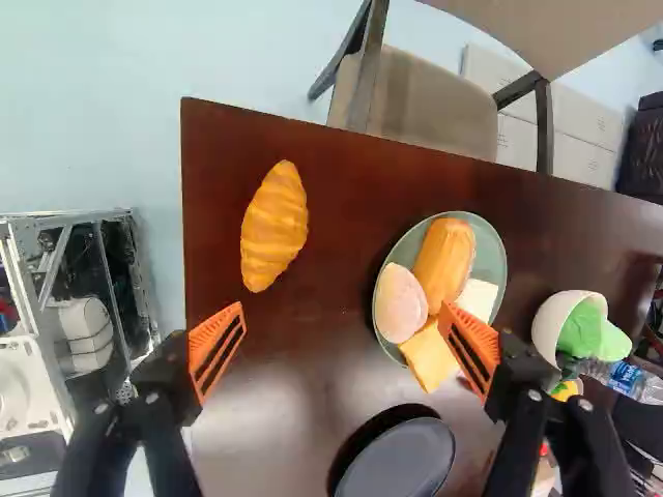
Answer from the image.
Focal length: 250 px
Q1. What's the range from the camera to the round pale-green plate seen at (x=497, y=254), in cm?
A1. Depth: 40.9 cm.

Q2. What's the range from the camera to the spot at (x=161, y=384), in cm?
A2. Depth: 10.4 cm.

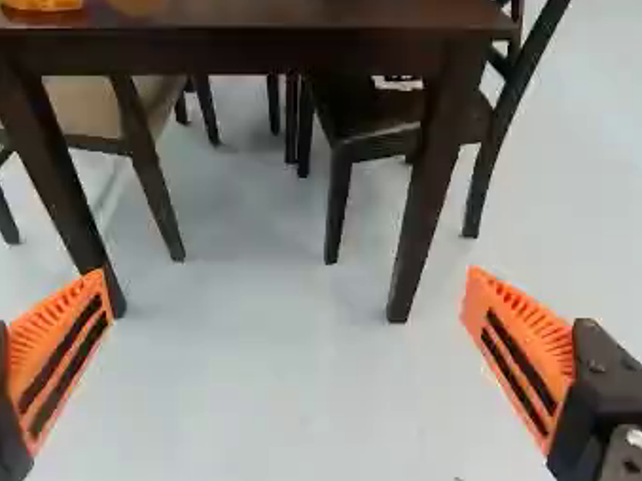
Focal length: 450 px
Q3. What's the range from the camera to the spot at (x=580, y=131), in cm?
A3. Depth: 170.3 cm.

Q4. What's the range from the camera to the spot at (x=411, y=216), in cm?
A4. Depth: 86.0 cm.

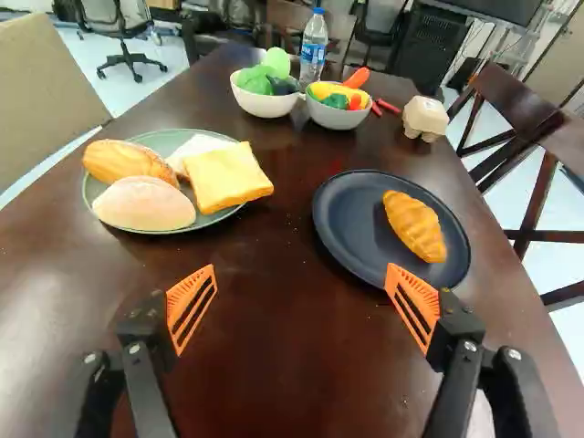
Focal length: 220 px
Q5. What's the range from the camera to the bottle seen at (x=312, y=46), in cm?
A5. Depth: 54.4 cm.

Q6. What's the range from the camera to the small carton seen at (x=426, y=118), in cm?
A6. Depth: 53.8 cm.

